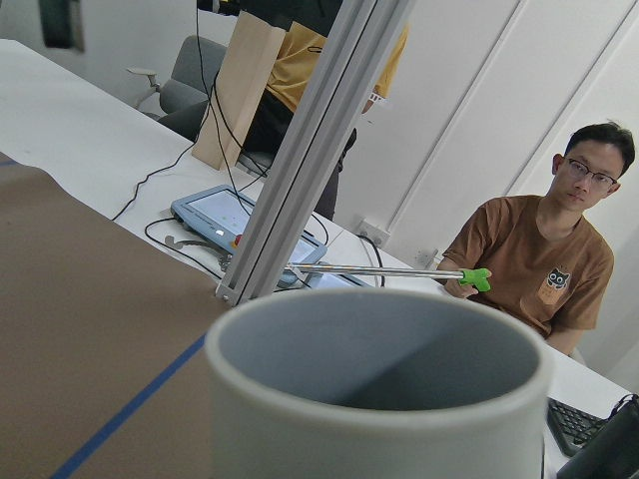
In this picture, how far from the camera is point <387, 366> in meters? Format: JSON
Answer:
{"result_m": 0.15}
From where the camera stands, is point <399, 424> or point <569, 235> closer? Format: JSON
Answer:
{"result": "point <399, 424>"}
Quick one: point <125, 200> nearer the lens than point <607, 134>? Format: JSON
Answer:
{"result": true}
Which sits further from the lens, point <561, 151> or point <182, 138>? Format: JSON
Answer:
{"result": "point <561, 151>"}
